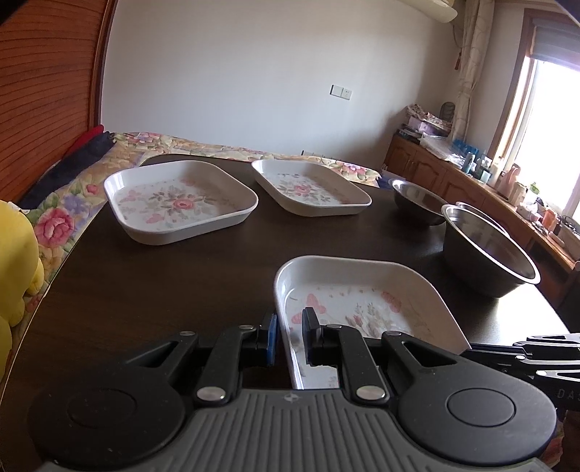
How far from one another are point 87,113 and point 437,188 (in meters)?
2.033

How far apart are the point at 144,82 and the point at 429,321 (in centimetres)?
220.7

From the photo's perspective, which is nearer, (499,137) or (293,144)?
(499,137)

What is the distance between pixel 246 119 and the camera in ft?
6.074

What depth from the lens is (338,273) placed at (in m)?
0.202

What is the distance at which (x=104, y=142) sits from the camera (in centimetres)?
84.2

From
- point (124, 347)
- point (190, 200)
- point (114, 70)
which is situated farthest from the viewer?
point (114, 70)

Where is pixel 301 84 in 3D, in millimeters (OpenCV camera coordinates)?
(54, -1264, 1753)

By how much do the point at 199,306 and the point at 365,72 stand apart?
87.96 inches

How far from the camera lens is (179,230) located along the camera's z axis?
0.209m

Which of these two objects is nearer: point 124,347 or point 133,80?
point 124,347

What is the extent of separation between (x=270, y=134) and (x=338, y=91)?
2.098 feet

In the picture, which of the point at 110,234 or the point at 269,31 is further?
the point at 269,31

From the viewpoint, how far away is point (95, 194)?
1.979 ft

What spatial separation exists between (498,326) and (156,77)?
2233 millimetres

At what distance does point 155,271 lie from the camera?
0.187m

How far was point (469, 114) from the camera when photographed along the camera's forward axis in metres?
1.610

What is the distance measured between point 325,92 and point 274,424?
2190 millimetres

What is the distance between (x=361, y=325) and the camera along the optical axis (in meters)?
0.180

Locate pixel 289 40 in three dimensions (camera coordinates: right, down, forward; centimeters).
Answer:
(-3.2, -154.4, 152.0)

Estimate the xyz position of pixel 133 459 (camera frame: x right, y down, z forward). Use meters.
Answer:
(-0.032, 0.041, 0.034)

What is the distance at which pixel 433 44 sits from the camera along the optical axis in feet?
5.186

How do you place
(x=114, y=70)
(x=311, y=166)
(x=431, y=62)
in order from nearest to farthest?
(x=311, y=166) < (x=114, y=70) < (x=431, y=62)
